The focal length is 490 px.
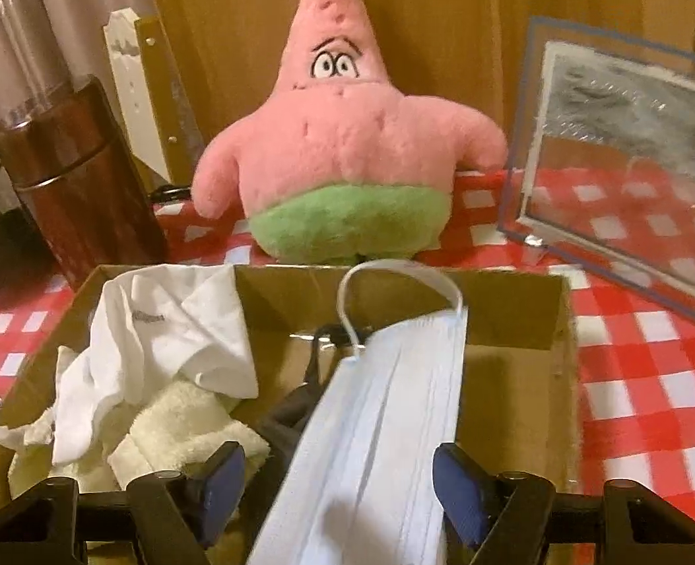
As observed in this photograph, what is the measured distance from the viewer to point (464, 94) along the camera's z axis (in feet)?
1.407

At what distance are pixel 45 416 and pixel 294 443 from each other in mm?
166

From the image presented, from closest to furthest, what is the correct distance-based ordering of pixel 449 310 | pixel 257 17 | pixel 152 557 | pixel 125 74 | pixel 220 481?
pixel 152 557
pixel 220 481
pixel 449 310
pixel 257 17
pixel 125 74

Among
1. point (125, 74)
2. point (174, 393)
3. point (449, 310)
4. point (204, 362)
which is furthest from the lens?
point (125, 74)

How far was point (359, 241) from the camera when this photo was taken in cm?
34.4

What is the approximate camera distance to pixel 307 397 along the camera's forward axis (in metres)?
0.286

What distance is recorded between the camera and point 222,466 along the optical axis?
0.108 metres

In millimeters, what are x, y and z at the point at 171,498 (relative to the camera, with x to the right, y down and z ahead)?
(-32, 39, 80)

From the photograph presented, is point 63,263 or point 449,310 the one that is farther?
point 63,263

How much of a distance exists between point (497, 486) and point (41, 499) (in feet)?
0.295

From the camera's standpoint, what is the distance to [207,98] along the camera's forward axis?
456 millimetres

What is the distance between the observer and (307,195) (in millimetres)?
331

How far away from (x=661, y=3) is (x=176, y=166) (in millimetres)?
899

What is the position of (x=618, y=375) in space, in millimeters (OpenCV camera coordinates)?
(174, 55, 278)

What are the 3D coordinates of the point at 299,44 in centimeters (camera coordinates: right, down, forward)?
(-3.7, -19.1, 36.3)

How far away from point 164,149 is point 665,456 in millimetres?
973

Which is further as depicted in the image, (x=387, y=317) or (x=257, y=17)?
(x=257, y=17)

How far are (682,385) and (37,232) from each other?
0.601m

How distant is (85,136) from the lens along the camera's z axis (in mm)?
350

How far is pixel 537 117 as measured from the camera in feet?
1.086

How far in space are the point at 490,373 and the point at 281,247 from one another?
0.568 feet

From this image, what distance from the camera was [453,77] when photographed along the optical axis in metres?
0.419
